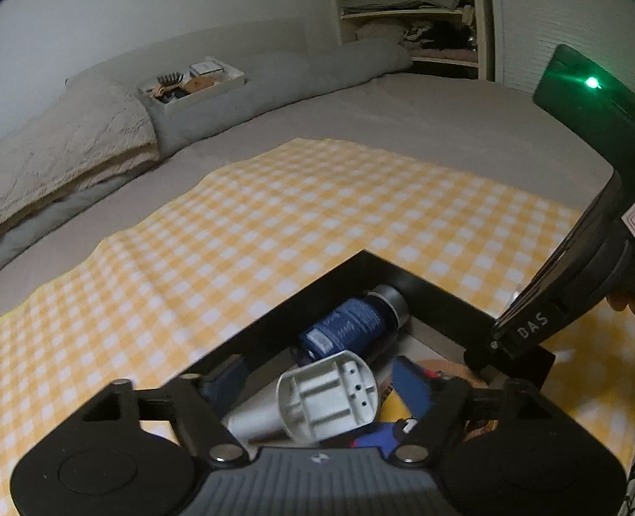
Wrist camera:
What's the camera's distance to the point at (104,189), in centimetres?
71.0 cm.
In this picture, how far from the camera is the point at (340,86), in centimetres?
116.9 cm.
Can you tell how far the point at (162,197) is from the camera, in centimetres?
60.9 cm.
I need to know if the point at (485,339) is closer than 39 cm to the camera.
Yes.
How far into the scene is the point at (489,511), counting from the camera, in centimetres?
3.5 cm.
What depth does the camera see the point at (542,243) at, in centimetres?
33.2 cm.
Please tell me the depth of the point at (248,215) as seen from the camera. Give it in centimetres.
47.3 cm.
